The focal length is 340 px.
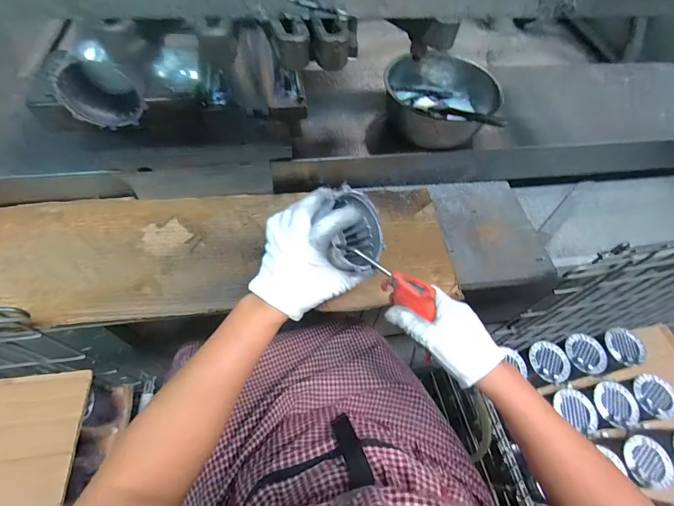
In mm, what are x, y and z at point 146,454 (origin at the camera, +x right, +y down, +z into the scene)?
(-155, 165, 278)

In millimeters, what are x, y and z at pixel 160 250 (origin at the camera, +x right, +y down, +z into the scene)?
(-258, -3, 498)

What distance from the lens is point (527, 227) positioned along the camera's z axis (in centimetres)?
57.2

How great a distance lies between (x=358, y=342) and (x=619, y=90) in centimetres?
74.6

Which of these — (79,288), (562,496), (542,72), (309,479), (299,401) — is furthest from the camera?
(542,72)

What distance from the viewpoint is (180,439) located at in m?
0.296

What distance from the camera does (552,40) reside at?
1.027 meters

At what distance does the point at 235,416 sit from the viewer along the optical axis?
1.694 feet

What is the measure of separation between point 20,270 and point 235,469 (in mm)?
404

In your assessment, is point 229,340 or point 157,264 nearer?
point 229,340

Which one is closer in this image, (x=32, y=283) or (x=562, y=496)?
(x=562, y=496)

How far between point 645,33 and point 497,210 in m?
0.725

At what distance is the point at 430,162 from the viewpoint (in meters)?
0.601

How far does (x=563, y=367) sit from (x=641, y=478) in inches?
8.23

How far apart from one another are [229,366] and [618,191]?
0.876 m

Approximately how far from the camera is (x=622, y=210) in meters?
0.769

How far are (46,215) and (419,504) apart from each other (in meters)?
0.618

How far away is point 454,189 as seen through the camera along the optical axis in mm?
609

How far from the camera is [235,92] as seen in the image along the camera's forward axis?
489 millimetres

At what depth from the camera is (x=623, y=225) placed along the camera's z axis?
76.6 cm

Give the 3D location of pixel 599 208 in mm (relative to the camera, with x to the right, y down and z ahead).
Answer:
(569, -96, 738)

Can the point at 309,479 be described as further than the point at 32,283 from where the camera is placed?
No

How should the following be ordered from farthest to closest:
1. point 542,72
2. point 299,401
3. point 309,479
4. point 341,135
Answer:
1. point 542,72
2. point 341,135
3. point 299,401
4. point 309,479
